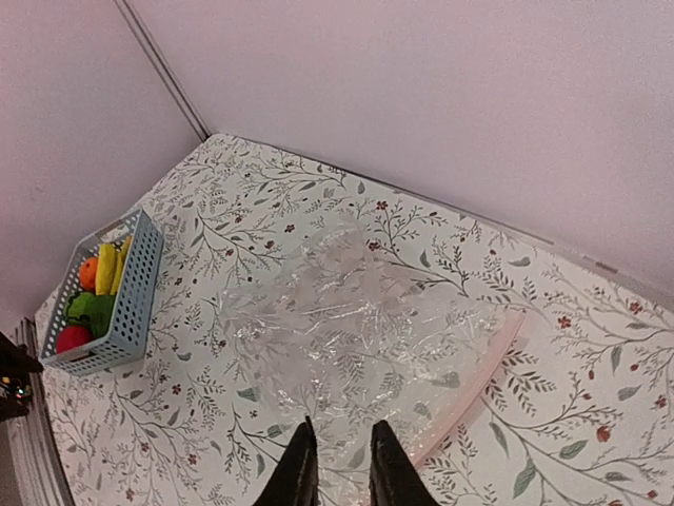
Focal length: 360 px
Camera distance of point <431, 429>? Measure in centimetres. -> Somewhere near 31.0 cm.
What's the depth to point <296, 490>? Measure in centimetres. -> I'd estimate 6.1 cm.
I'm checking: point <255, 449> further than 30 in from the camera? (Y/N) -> N
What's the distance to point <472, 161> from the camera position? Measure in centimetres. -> Looks like 40.7 cm.
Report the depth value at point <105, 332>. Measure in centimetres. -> About 47.3 cm.
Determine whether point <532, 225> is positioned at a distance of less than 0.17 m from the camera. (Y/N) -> N
